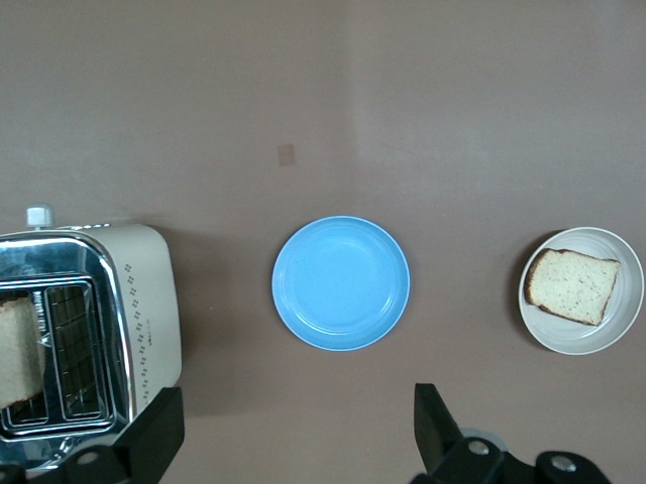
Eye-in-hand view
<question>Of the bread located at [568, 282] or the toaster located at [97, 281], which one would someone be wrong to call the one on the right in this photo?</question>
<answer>the toaster</answer>
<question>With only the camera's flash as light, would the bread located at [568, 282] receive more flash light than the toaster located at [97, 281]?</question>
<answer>no</answer>
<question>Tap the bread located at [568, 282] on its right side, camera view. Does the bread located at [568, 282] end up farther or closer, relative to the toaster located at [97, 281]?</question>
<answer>closer</answer>
